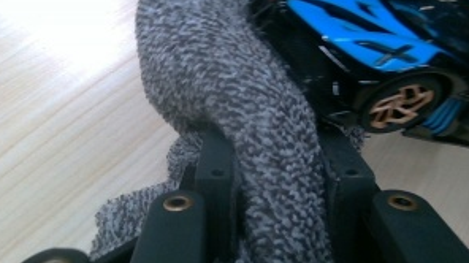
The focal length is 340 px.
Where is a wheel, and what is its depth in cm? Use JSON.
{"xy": [404, 100], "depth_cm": 8.1}
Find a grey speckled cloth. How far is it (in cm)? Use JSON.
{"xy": [216, 80], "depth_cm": 7.8}
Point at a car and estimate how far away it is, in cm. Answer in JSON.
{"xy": [404, 51], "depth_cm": 7.8}
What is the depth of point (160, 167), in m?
0.182
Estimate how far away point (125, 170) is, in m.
0.181
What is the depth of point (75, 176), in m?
0.179
